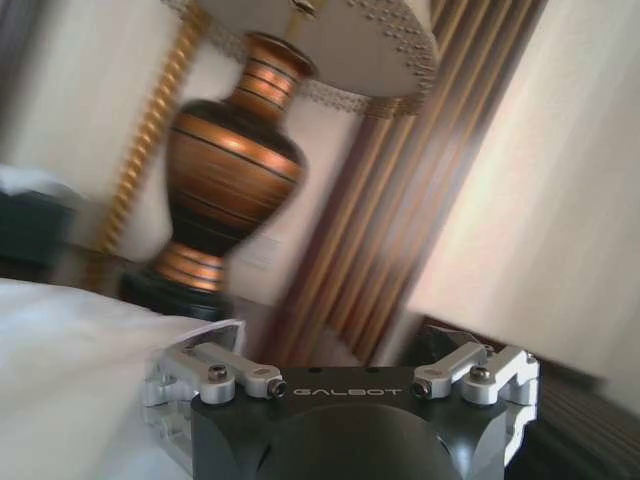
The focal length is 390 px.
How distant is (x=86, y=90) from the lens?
2.481 ft

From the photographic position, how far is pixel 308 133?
960mm

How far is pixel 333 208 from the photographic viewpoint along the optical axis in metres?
1.039

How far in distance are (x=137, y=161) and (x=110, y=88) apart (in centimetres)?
15.6

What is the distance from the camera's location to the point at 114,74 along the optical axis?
764mm

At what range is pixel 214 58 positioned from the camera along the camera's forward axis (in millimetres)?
811

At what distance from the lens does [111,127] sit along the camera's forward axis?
0.777 metres

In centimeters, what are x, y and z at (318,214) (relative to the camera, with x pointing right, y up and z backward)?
(0.9, 7.4, -103.8)

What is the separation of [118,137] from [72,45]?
0.182 metres

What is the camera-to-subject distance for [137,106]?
78.4 cm

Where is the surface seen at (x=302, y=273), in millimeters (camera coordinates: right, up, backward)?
(-34, -83, -1060)

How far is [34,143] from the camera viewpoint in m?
0.744

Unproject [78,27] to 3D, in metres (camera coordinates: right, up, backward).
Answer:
(-0.448, 0.408, -0.736)

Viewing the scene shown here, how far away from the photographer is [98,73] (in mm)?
756
